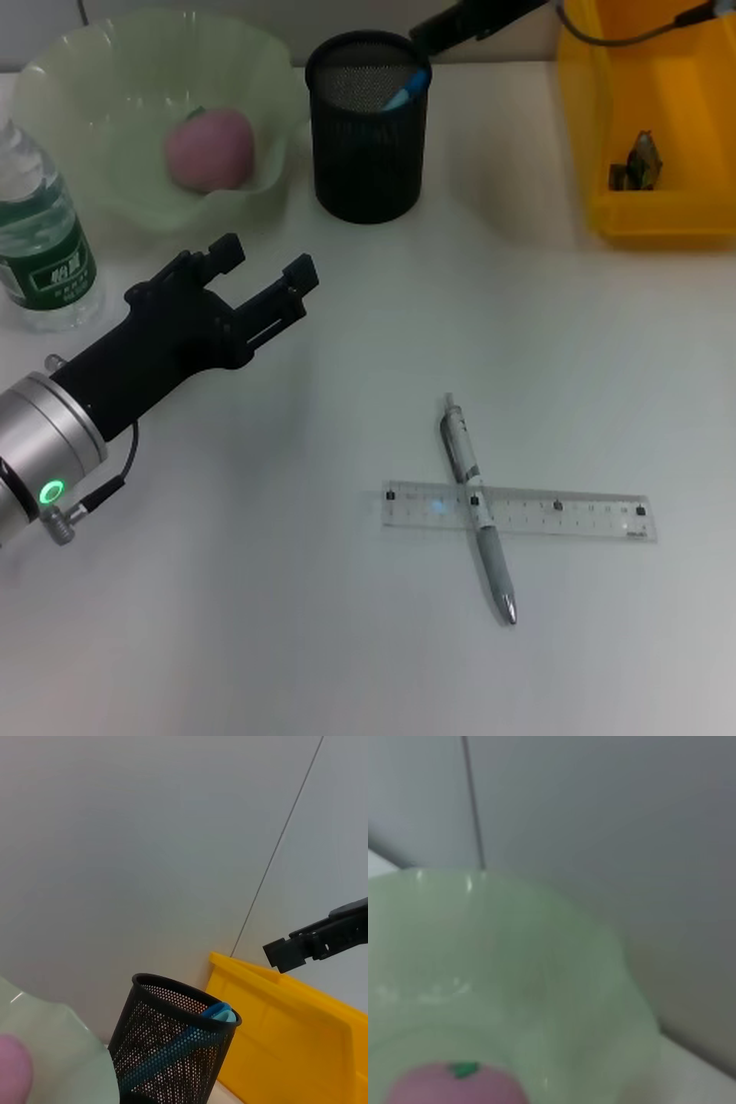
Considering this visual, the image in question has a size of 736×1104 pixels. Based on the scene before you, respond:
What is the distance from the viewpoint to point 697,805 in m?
0.32

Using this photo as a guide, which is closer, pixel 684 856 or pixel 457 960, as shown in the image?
pixel 684 856

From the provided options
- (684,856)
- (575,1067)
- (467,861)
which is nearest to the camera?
(684,856)

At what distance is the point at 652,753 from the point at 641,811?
30mm

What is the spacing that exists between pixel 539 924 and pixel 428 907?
61 millimetres

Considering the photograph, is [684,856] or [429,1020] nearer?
[684,856]

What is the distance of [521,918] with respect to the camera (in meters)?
0.43

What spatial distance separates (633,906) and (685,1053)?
0.08 metres

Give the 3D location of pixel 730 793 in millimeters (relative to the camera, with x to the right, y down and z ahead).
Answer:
(64, -45, 303)

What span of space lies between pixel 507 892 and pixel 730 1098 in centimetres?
15.0

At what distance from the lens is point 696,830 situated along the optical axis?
32.7 centimetres

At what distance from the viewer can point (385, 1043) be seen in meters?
0.43

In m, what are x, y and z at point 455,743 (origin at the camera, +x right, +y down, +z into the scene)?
(-0.047, -0.086, 0.413)

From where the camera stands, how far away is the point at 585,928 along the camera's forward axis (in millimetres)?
410

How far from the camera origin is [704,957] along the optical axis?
1.211 feet

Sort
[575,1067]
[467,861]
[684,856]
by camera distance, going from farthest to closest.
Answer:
[467,861], [575,1067], [684,856]

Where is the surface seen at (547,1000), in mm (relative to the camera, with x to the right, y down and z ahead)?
(-2, 41, 423)

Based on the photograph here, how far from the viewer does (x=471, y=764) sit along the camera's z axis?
41.4cm

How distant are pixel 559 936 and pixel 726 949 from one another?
0.09 metres

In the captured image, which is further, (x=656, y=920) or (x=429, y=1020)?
(x=429, y=1020)

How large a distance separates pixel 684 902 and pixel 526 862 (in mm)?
101

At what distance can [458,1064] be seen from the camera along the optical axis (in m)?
0.37

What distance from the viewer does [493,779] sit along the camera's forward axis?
0.41m
